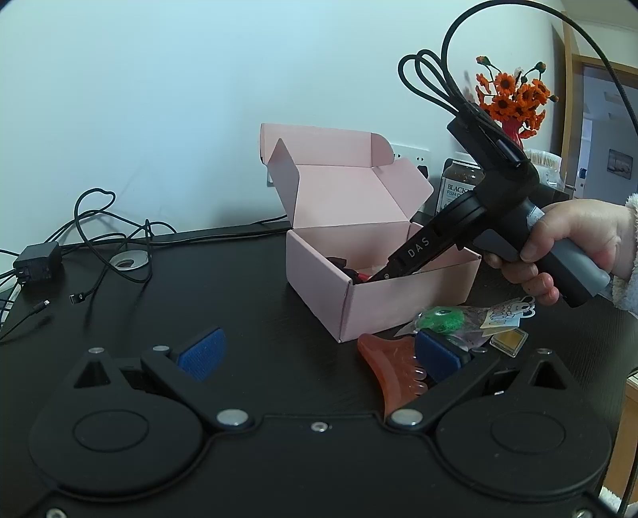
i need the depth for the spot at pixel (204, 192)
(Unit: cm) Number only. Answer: 44.7
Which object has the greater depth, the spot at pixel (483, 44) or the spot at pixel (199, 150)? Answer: spot at pixel (483, 44)
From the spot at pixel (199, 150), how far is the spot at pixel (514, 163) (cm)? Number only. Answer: 42.2
